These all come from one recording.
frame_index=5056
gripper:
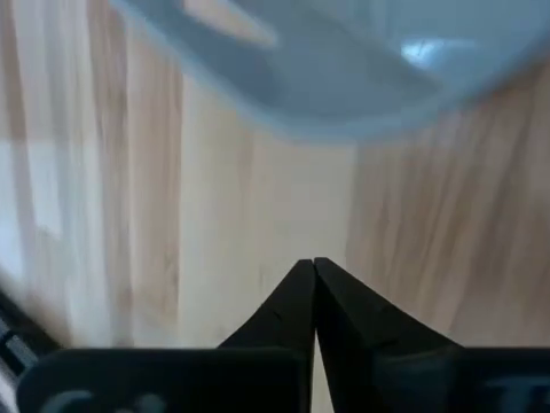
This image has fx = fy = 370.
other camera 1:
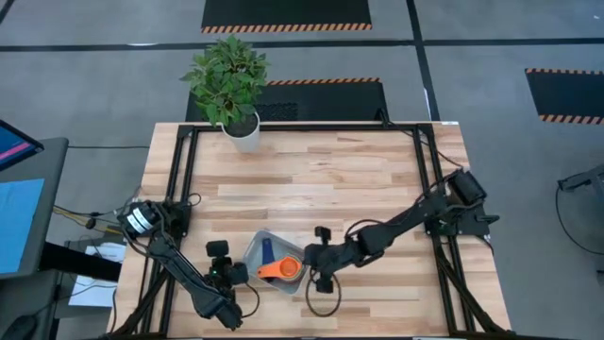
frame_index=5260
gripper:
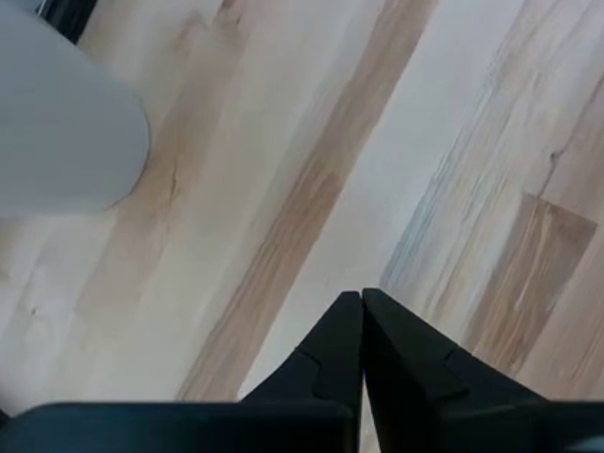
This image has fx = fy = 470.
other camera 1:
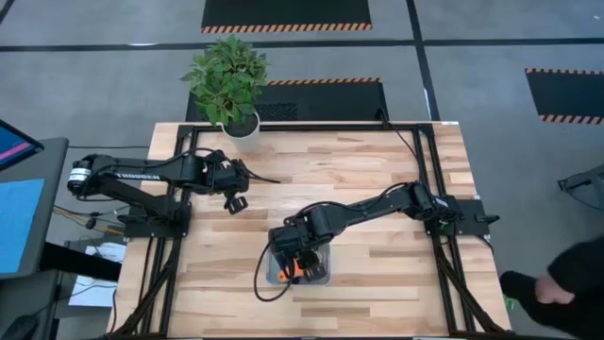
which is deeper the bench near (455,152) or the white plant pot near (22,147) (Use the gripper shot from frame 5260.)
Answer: The bench
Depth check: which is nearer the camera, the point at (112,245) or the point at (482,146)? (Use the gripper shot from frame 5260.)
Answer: The point at (482,146)
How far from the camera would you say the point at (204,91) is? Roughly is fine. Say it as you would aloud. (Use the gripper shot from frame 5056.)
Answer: Sixteen centimetres
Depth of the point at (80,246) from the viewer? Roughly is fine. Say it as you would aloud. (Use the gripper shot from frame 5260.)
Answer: Thirty-two centimetres
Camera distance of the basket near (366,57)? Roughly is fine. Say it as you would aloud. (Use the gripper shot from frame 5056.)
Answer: Twelve centimetres
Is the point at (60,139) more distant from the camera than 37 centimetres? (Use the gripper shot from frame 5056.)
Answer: No
